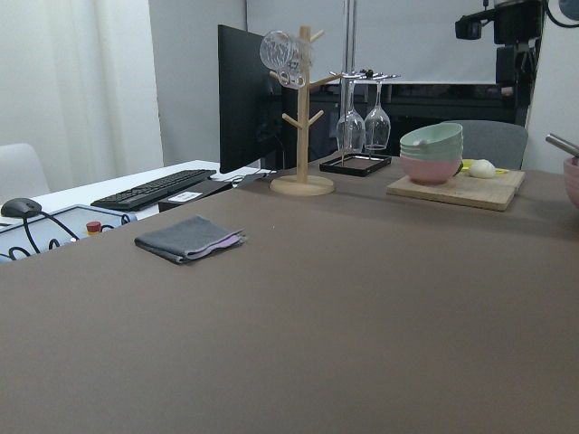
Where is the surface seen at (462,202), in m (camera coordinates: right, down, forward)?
(0.342, -0.035, 0.834)

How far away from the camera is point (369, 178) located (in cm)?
105.9

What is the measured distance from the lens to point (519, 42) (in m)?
0.761

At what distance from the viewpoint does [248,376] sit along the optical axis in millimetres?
361

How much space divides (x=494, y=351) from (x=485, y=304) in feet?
0.302

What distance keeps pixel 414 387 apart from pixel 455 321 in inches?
4.80

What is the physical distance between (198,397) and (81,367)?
11.6cm

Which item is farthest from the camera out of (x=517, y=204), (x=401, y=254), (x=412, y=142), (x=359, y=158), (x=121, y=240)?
(x=359, y=158)

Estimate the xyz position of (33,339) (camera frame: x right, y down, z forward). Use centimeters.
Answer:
(-25.1, 11.8, 41.1)

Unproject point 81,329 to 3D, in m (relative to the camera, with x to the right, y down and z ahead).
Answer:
(-0.212, 0.112, 0.427)

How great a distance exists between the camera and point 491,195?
841mm

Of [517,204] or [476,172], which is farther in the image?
[476,172]

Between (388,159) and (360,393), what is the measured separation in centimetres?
96.0

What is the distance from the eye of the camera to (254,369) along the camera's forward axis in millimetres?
370

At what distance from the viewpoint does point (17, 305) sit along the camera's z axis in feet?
1.555

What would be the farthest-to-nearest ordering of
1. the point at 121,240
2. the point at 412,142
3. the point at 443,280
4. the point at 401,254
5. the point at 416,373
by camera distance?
the point at 412,142
the point at 121,240
the point at 401,254
the point at 443,280
the point at 416,373

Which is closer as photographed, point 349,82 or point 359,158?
point 349,82

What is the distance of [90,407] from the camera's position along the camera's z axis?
12.88 inches

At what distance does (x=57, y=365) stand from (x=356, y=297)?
1.022 ft

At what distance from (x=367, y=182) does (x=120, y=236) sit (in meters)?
0.585

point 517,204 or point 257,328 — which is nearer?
point 257,328

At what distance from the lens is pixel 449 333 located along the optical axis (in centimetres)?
42.2

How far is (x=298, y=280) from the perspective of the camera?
53.0 cm
